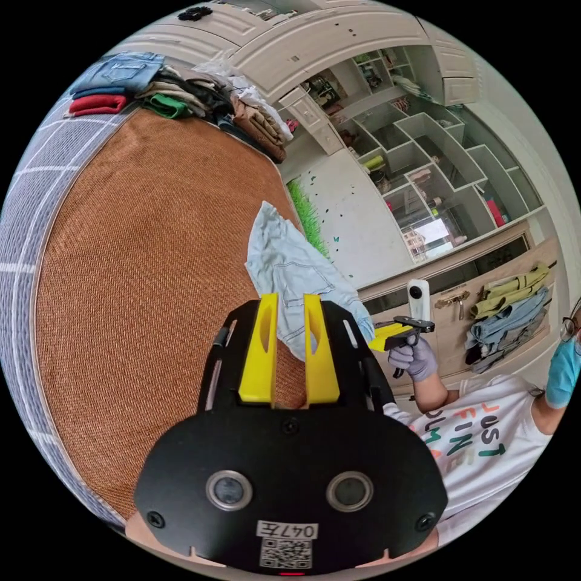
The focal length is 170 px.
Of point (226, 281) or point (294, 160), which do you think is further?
point (294, 160)

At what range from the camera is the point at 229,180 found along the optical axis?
55.5 cm

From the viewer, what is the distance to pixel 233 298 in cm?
41.2

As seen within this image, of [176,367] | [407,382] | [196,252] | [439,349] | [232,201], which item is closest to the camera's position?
[176,367]

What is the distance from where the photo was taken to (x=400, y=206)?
171.5cm

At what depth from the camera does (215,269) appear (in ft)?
1.302

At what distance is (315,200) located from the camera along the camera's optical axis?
2229 mm

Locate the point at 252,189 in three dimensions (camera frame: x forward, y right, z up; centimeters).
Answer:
(66.3, -17.7, 47.2)

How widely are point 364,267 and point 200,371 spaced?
1.971 m

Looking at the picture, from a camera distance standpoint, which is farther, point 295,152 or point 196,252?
point 295,152

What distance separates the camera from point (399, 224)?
1.741 m

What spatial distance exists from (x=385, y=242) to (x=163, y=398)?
213.5 cm

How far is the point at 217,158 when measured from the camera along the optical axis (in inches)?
21.04

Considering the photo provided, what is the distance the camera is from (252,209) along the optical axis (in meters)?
0.596

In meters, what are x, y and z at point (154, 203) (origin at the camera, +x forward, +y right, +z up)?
(0.298, -0.340, 0.226)

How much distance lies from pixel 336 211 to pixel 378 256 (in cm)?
83.2

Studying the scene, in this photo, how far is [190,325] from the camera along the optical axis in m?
0.307

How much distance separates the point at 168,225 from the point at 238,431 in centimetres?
44.5

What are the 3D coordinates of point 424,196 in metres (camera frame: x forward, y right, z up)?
(1.474, 1.609, 1.201)

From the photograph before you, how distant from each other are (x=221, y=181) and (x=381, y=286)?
80.61 inches

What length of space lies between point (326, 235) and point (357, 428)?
231.3cm

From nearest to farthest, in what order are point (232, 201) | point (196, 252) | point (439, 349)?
point (196, 252)
point (232, 201)
point (439, 349)

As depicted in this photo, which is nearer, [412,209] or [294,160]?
[412,209]
